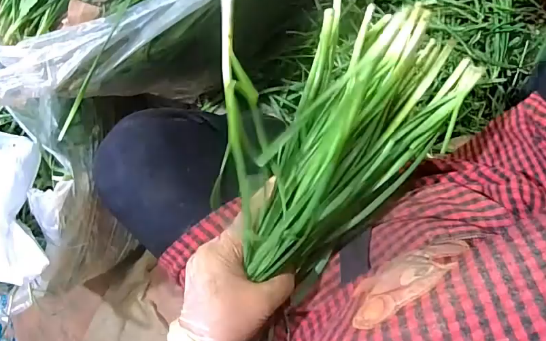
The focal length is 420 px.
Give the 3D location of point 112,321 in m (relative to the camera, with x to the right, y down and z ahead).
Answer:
(-0.425, 0.374, 0.968)

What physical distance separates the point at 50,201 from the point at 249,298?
0.323m

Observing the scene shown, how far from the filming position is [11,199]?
50.4 cm

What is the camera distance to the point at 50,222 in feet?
1.613

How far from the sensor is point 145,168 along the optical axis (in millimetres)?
389

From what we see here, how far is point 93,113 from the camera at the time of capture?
594 millimetres

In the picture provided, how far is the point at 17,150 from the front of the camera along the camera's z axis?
1.663 ft

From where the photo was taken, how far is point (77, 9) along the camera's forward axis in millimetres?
412

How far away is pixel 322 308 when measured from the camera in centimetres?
34.4

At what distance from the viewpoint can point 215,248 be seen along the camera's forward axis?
0.324 m

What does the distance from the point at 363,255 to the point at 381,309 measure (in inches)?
4.76

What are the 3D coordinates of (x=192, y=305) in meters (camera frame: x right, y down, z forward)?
(-0.069, 0.109, 0.327)

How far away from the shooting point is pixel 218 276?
31.4cm

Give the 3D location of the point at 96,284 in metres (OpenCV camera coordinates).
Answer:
(-0.458, 0.278, 0.968)
